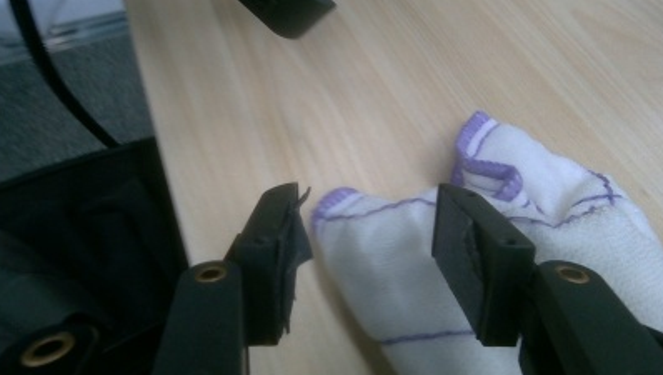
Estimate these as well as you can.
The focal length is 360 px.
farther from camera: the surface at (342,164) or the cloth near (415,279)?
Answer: The surface at (342,164), I'd say.
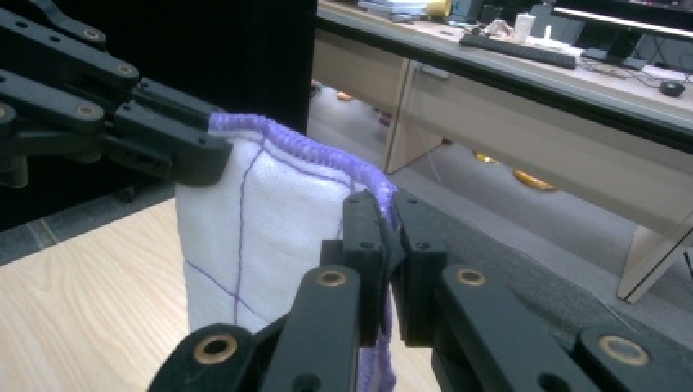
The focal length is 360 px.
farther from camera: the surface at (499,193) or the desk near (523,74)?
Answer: The surface at (499,193), I'd say.
